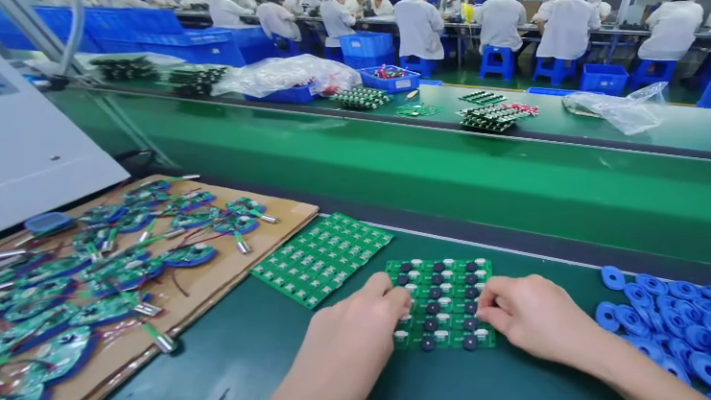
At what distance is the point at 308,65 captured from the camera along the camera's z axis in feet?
2.788

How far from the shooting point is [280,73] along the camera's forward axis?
859 millimetres

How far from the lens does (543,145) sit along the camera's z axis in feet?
2.107

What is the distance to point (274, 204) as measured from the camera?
0.511 meters

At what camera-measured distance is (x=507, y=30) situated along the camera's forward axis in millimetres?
2319

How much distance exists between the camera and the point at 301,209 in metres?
0.491

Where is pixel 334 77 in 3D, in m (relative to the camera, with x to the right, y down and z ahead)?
(-0.081, -0.492, 0.944)

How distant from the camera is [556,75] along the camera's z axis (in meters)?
2.490

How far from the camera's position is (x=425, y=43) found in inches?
114.33

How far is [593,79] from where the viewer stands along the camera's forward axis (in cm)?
200.1
